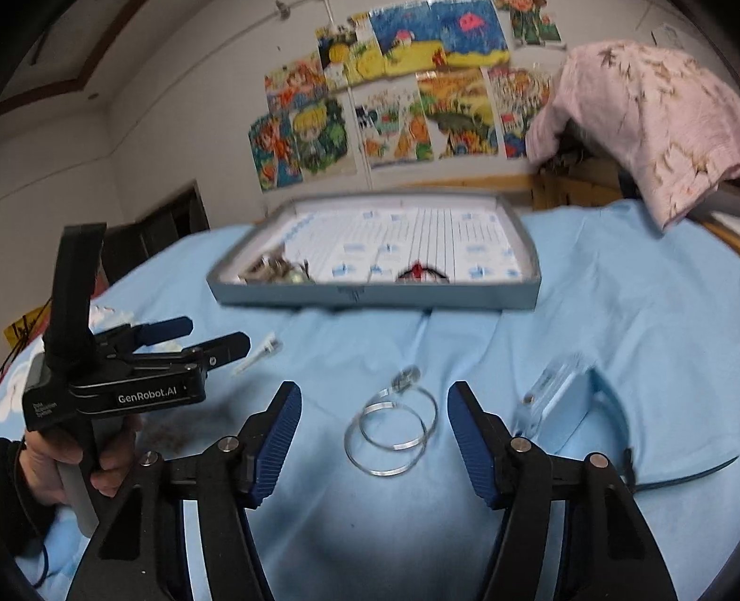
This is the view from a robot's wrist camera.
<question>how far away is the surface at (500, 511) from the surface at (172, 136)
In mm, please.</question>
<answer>2040 mm</answer>
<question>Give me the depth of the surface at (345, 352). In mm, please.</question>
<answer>220 mm</answer>
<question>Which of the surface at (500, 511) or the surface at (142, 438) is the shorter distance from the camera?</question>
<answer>the surface at (500, 511)</answer>
